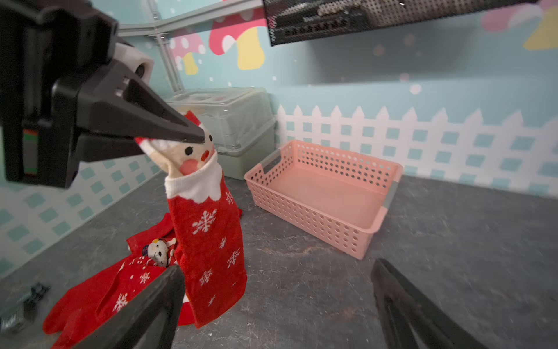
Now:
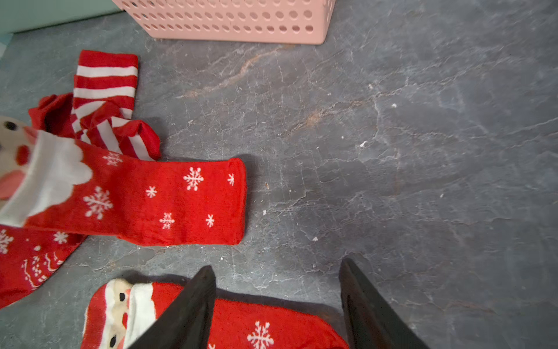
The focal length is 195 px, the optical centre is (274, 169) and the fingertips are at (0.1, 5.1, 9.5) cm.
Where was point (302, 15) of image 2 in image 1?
[351, 237]
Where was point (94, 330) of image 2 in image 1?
out of view
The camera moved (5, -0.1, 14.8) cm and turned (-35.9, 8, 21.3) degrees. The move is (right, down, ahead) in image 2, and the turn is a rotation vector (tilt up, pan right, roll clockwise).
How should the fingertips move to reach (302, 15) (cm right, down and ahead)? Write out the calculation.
In image 1: (351, 237)
Lens distortion: small, but non-square pixels can throw off triangulation
Depth ≈ 19.9 cm
Right of the camera ≈ 2.9 cm
Down from the camera ≈ -14.6 cm
Offset = (right, down, depth) − fingertips = (2.9, -14.6, 19.9) − (0.1, 5.1, 9.5) = (2.8, -19.7, 10.4) cm
Between the fingers? no
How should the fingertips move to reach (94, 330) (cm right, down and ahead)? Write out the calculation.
In image 1: out of view, so can't triangulate
Depth ≈ 19.6 cm
Right of the camera ≈ -18.1 cm
Down from the camera ≈ 15.1 cm
Offset = (right, down, depth) − fingertips = (-18.1, 15.1, 19.6) − (0.1, 5.1, 9.5) = (-18.2, 10.0, 10.1) cm
Between the fingers? no
